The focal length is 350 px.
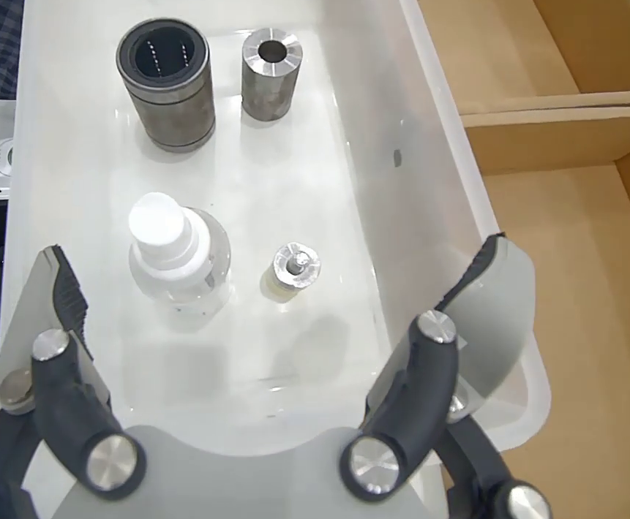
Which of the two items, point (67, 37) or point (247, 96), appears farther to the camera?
point (247, 96)

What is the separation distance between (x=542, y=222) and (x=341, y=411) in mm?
199

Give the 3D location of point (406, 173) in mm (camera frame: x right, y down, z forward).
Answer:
(47, -46, 194)

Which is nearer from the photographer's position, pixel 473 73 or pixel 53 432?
pixel 53 432

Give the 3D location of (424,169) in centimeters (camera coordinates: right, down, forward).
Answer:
(5.2, -4.5, 17.9)

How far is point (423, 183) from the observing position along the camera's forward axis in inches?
7.16

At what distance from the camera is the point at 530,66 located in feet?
0.998

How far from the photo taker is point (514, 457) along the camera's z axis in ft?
0.775

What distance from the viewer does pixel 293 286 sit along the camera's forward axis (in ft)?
0.602

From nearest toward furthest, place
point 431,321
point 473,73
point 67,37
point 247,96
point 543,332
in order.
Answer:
point 431,321, point 67,37, point 247,96, point 543,332, point 473,73

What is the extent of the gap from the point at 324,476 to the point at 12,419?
0.071m

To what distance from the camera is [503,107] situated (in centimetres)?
20.8

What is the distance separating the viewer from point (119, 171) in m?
0.219

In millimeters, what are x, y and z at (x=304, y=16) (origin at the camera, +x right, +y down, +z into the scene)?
(-8, -186, 251)

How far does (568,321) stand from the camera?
0.263m

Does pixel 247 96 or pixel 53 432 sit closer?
pixel 53 432

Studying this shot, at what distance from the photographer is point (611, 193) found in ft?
0.961

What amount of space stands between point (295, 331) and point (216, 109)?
168 mm

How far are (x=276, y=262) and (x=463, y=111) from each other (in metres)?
0.135

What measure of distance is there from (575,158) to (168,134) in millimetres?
294

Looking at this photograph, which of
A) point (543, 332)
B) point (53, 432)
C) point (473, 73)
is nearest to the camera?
point (53, 432)

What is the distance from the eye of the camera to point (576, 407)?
0.828ft
